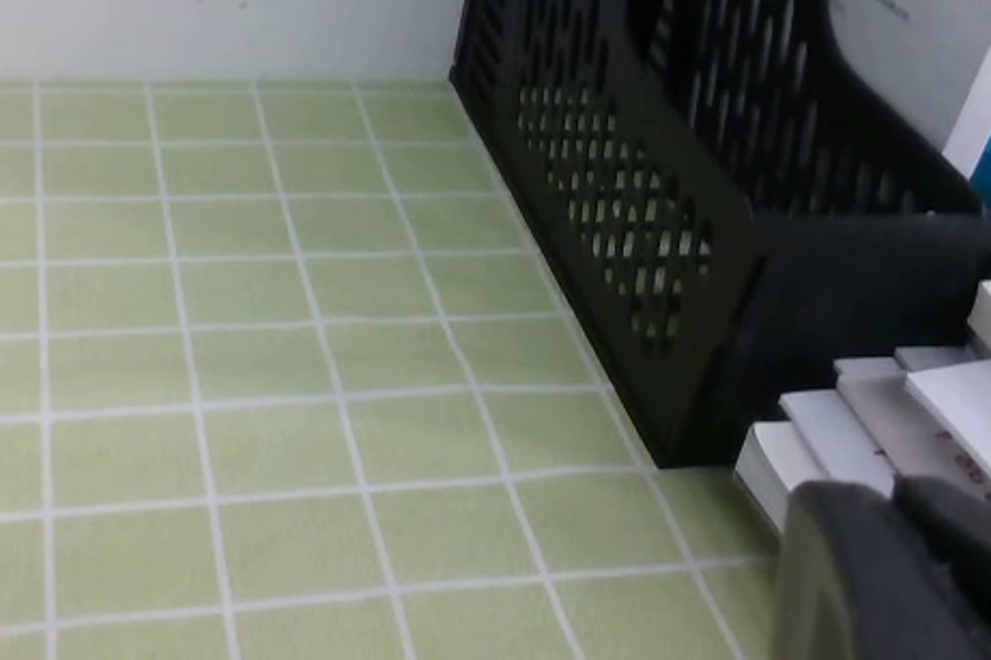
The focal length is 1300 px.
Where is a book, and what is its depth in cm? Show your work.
Location: (777, 461)
Edge pixels: (748, 492), (807, 450)
Size in the image = √((807 - 748)² + (492 - 450)²) = 72 px
Physical size ≈ 2.2 cm
Distance = focal length · physical size / size in the image = 1300 · 2.2 / 72 = 39.7 cm
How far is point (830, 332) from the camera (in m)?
0.413
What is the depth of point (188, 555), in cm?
38.2
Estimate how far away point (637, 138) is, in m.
0.456
